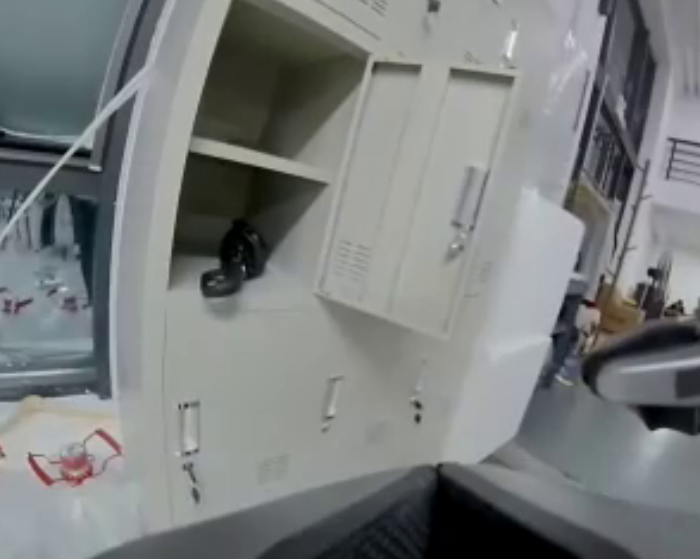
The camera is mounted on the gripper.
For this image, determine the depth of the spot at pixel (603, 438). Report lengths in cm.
Close to 161.9 cm.

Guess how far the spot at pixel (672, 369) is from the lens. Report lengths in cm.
Approximately 14.4 cm.

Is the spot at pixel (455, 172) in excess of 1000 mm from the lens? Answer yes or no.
No

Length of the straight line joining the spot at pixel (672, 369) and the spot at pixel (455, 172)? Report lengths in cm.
approx 41.6 cm

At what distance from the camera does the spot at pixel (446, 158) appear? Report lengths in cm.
I'd estimate 50.9 cm.

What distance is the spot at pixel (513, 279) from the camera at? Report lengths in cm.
Around 105.3 cm.

